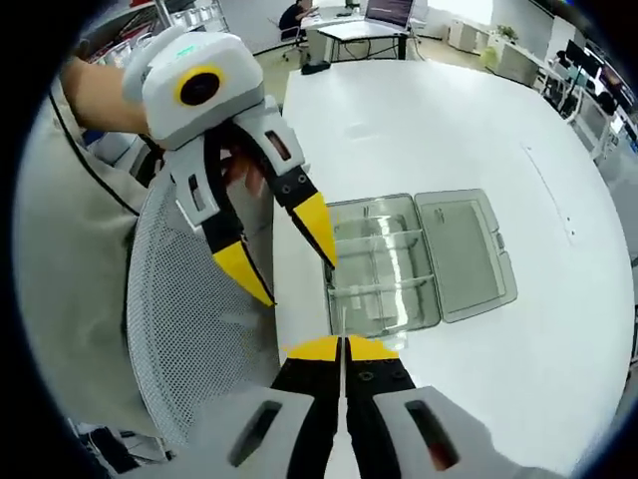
<question>What is the depth value of the spot at [475, 159]?</question>
<answer>316 mm</answer>
<question>Where along the depth axis is the spot at [294, 129], counting from the camera?</question>
<answer>395 mm</answer>
<question>Does the camera see the spot at [305, 289] at a greater distance than the spot at [456, 162]?</question>
<answer>Nope</answer>
<question>Estimate the camera's range to the spot at [255, 334].</question>
<answer>252 mm</answer>
